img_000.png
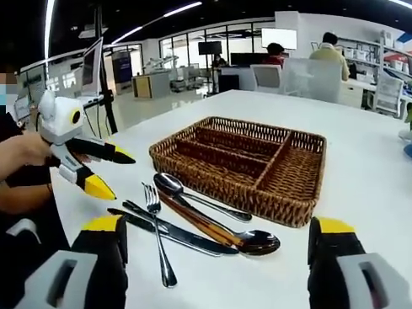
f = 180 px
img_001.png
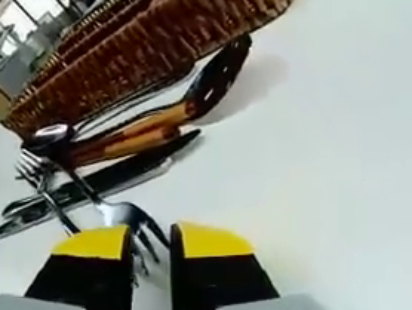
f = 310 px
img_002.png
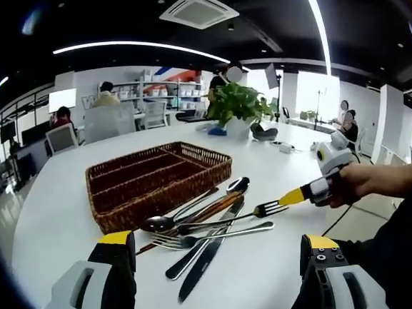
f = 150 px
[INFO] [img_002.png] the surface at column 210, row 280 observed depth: 13.6 cm
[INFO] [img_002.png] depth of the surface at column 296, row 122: 272.3 cm
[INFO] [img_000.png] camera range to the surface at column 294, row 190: 29.8 cm
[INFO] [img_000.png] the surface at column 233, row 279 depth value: 17.9 cm
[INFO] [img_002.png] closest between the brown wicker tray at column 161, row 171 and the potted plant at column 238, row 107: The brown wicker tray
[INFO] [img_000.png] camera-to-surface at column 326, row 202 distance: 26.5 cm
